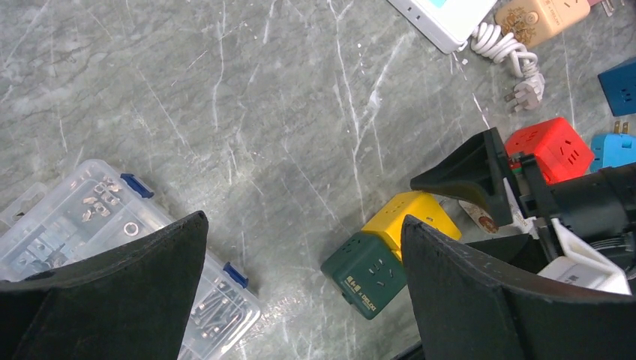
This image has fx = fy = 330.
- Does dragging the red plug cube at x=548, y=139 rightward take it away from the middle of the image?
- Yes.
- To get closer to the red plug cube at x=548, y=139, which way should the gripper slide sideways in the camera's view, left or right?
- Right.
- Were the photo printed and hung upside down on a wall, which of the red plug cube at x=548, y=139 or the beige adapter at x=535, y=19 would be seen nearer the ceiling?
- The red plug cube.
